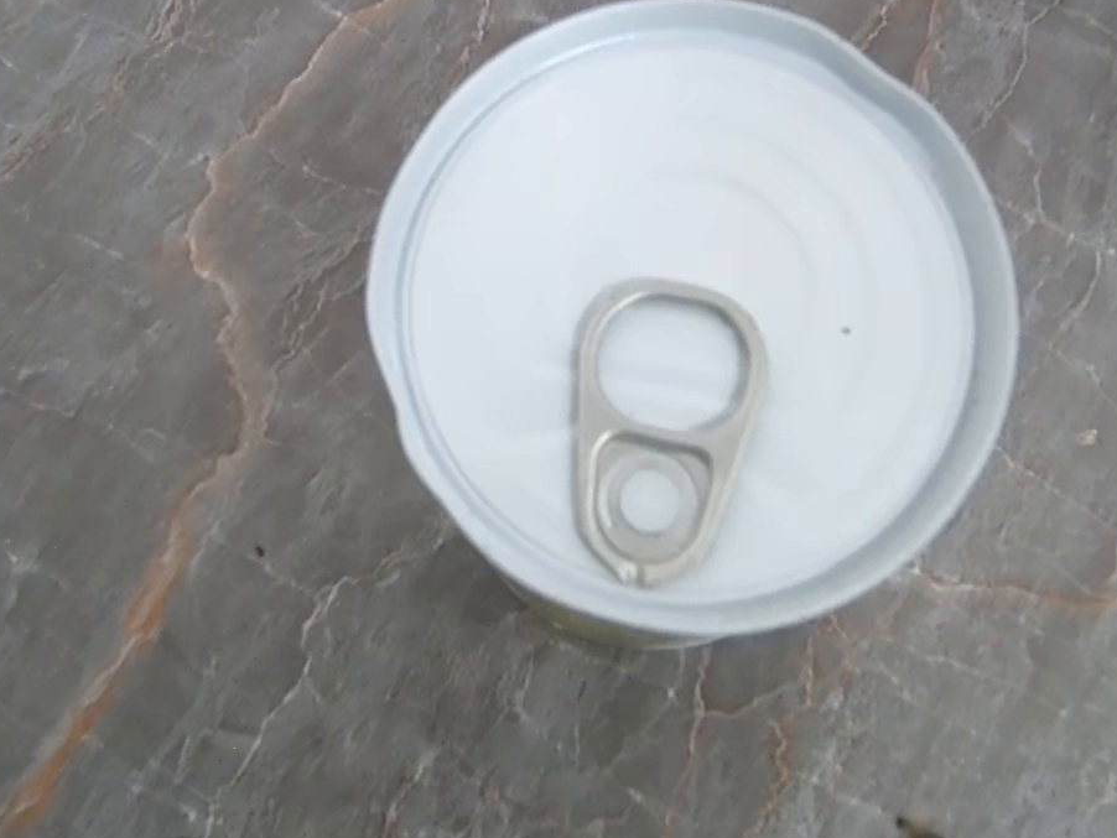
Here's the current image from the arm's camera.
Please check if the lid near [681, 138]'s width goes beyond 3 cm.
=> Yes
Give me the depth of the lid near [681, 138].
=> The camera is 11.0 cm from the lid near [681, 138].
